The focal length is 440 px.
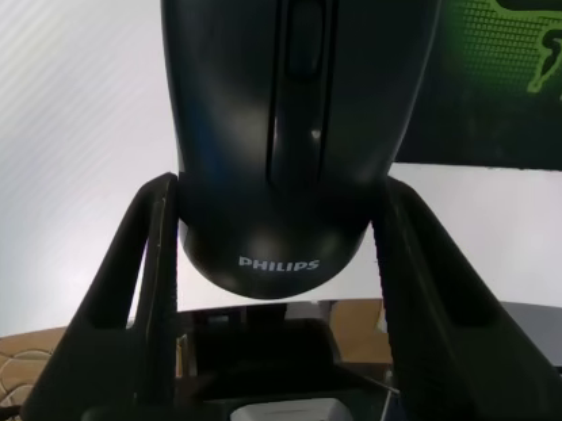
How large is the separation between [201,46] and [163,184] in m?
0.040

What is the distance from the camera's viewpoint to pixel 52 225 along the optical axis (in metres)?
0.260

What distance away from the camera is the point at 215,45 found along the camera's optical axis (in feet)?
0.287

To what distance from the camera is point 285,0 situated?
0.084m

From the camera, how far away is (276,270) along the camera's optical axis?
0.363ft

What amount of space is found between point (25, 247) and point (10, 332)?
0.074 m

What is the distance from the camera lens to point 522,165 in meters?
0.329

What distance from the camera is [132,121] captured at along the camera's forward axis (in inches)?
9.56

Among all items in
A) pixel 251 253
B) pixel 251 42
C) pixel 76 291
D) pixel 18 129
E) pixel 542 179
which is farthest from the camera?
pixel 542 179

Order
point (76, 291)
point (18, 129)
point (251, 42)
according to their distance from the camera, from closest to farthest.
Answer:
point (251, 42)
point (18, 129)
point (76, 291)

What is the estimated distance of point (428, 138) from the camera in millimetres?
298

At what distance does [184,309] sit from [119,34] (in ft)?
0.630

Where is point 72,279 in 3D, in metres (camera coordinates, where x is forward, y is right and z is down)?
(0.281, -0.140, 0.046)

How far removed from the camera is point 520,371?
0.246 feet

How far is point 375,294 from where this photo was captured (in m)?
0.361

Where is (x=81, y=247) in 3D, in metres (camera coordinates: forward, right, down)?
(0.272, -0.129, 0.024)

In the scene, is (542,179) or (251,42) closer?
(251,42)

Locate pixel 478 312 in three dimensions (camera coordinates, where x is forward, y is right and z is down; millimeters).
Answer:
(87, 37, 19)

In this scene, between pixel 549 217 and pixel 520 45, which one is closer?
pixel 520 45

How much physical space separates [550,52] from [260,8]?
27.4 centimetres

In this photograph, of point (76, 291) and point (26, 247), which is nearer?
point (26, 247)

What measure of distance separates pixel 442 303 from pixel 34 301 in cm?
28.2
